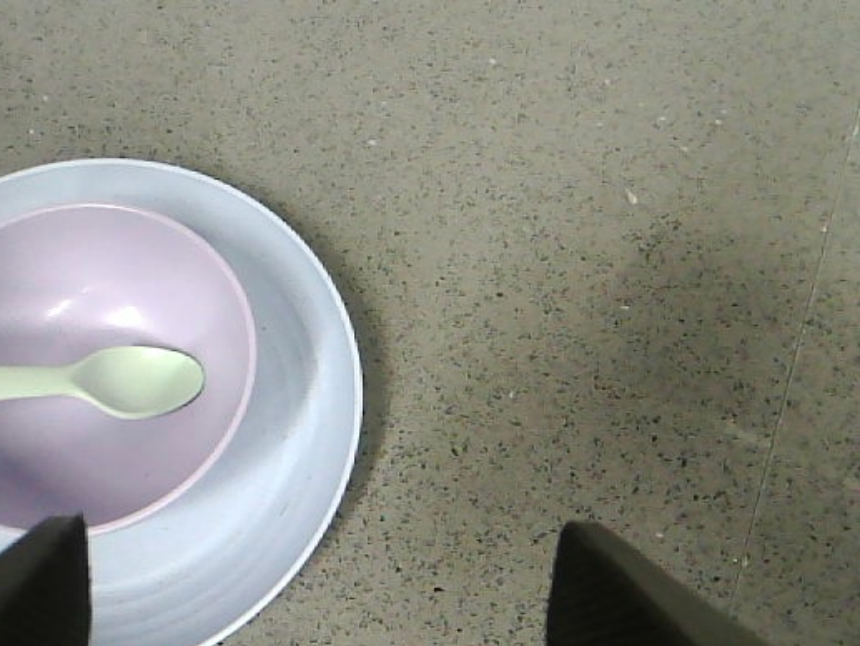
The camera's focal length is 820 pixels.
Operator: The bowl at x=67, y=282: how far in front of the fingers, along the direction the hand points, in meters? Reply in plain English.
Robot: Counting only the direction the gripper points, the bowl at x=67, y=282 is ahead of the jaw tips by 0.238 meters.
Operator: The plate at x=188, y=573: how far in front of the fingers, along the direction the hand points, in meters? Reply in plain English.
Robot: Counting only the direction the gripper points, the plate at x=188, y=573 is ahead of the jaw tips by 0.170 meters.
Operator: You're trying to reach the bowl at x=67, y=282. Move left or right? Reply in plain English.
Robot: Measured against the claw, the bowl at x=67, y=282 lies left.
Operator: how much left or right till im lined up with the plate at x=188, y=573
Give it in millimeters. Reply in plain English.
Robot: The left-right offset of the plate at x=188, y=573 with respect to the end effector is 52 millimeters to the left.
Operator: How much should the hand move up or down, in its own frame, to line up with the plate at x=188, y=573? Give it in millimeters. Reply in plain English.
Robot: In the gripper's own frame, the vertical correction needed to align with the plate at x=188, y=573 is 117 millimeters down.
